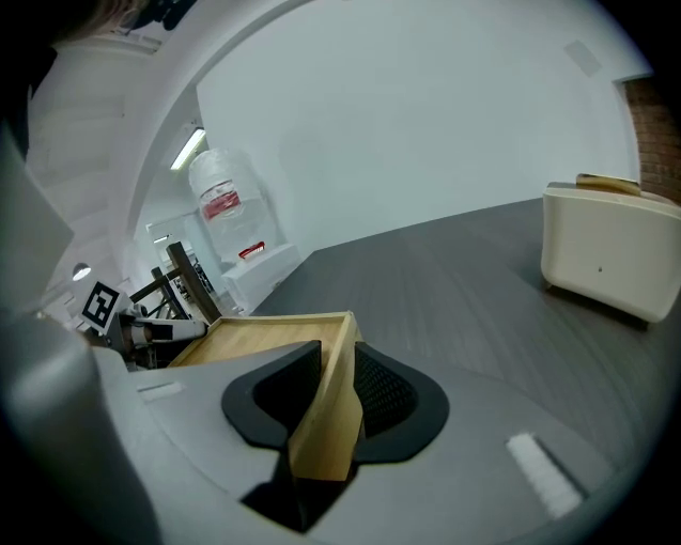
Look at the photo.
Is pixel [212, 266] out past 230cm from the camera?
yep

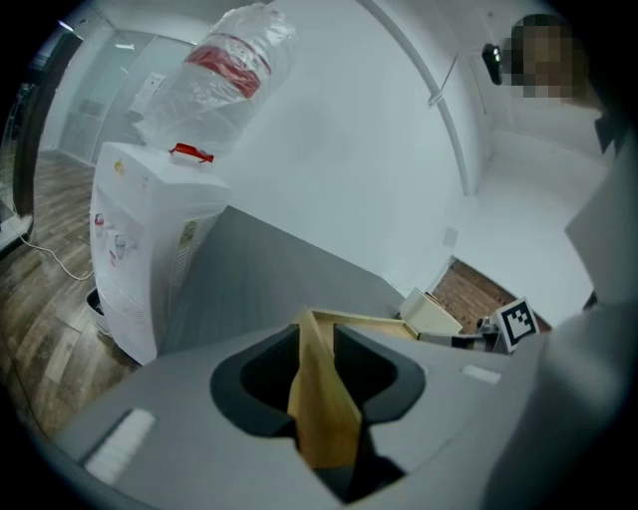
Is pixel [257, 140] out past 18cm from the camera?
yep

